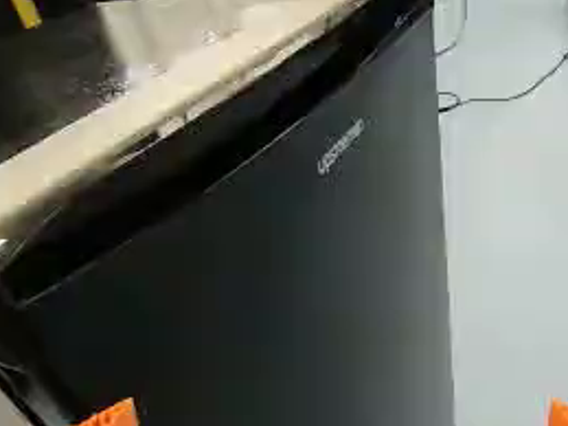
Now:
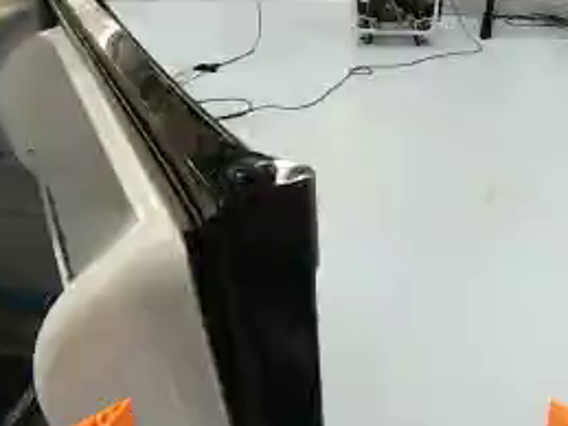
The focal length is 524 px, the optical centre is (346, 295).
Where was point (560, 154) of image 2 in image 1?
out of view
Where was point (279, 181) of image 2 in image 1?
moved
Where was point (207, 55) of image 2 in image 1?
hidden
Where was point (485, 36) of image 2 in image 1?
out of view
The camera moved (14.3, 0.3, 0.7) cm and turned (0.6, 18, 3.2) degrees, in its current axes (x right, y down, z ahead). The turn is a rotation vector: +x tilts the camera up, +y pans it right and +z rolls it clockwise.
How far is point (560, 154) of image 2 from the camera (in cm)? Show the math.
Same point in image 1: out of view, so can't triangulate
Estimated depth ≈ 200.5 cm
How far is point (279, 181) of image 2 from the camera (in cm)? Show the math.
Same point in image 1: it moved, so can't triangulate
Estimated depth ≈ 17.3 cm
